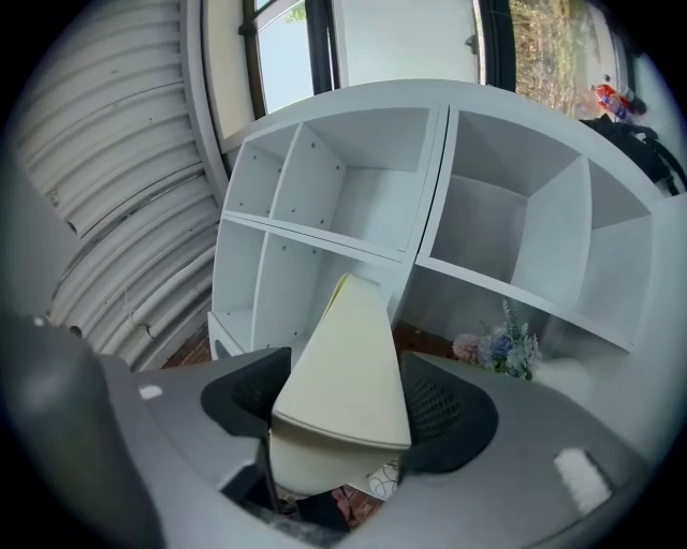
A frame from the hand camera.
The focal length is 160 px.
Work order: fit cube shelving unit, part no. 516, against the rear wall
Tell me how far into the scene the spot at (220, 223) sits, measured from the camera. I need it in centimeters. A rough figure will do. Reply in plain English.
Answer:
I'd estimate 48 cm.
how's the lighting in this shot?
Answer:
Daylight comes in from the windows at the top, and the dark fisheye border hides the corners.
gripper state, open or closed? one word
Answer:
closed
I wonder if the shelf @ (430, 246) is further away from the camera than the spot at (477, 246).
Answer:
no
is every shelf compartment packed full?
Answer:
no, most are empty
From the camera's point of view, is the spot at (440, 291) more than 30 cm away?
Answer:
yes
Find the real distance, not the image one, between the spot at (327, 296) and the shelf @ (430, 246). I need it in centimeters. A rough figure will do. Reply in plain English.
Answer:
Somewhere around 42 cm.
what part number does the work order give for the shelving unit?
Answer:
The work order gives part no. 516.
